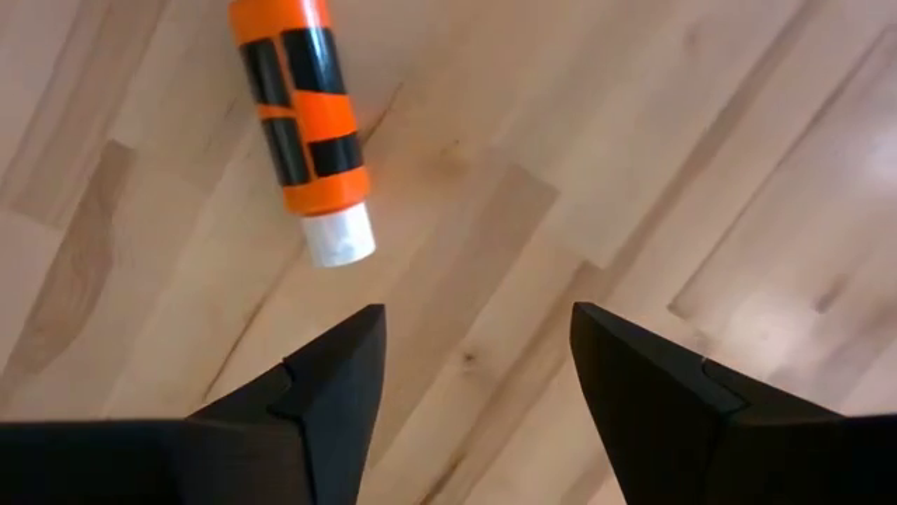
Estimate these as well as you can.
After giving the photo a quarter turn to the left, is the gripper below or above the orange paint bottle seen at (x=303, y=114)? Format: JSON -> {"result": "above"}
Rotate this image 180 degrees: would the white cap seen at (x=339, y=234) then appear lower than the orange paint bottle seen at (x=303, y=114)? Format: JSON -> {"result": "no"}
